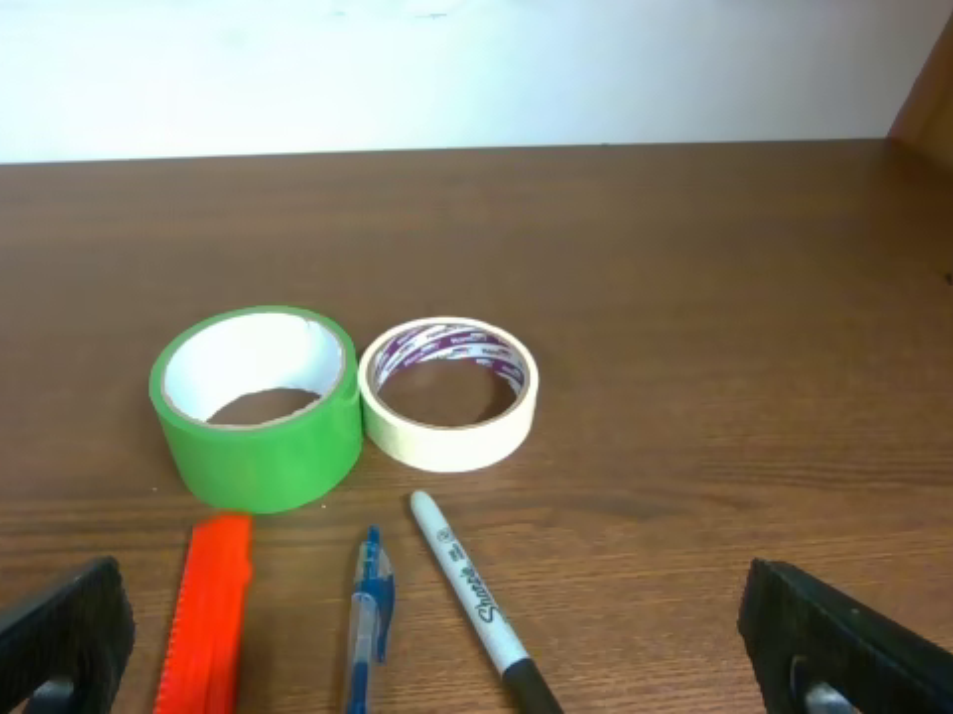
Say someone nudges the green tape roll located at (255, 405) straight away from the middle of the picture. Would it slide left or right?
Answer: left
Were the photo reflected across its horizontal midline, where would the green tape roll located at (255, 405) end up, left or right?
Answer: left
